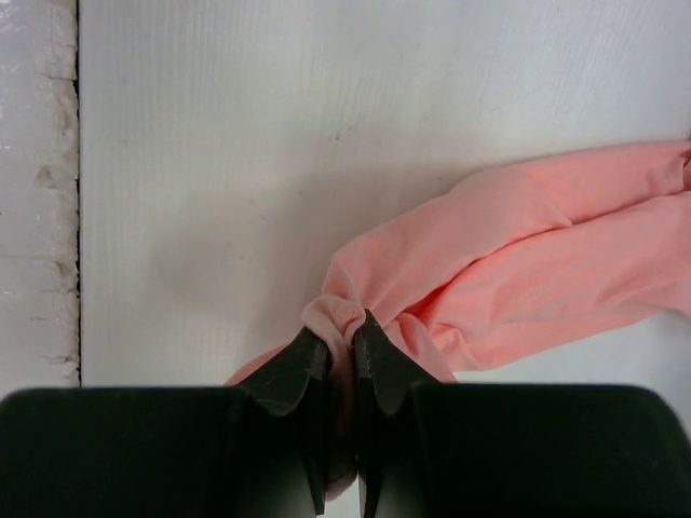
Give the depth of the pink cloth @ <518, 248> relative to the camera. Use metres. Leave out the unit.

0.271

If you measured from the camera, would the surface at <459, 343> or the surface at <76, 59> be closer?

surface at <76, 59>

The surface at <136, 161> vs the surface at <550, 108>: is the first one nearer the camera?

Yes

Is the surface at <324, 76> out past 0.31 m from the camera?

No

I want to know how far the surface at <481, 203> is from the camera. Use metres. Leave out the unit.

0.249

Check whether the distance from the camera to the surface at <290, 204> exceeds 0.4 m.

No

